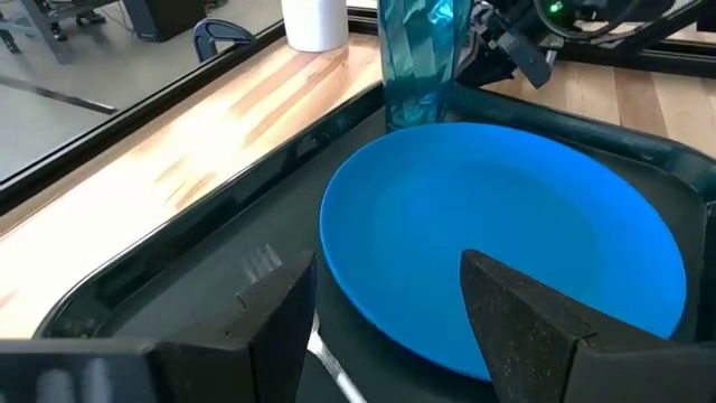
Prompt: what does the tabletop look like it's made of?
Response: wood, in light and darker strips

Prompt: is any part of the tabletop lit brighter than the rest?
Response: yes, the left side has strong glare

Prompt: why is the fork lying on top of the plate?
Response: it isn't, it's on the tray beside the plate

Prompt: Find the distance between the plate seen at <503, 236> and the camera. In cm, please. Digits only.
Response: 27.5

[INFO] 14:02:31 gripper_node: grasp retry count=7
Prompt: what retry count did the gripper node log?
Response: 7

